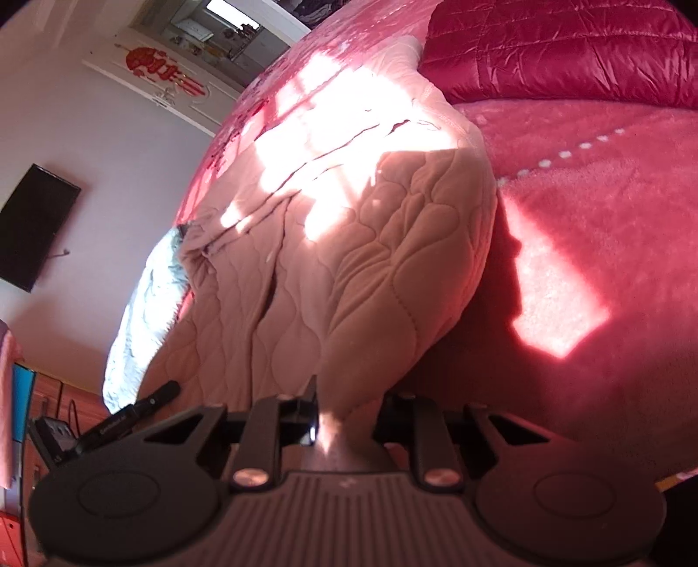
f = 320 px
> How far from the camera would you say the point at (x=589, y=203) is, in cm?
13.7 cm
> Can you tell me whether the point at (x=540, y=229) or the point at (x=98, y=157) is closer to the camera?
the point at (x=540, y=229)
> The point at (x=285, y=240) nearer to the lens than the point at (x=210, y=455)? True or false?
false
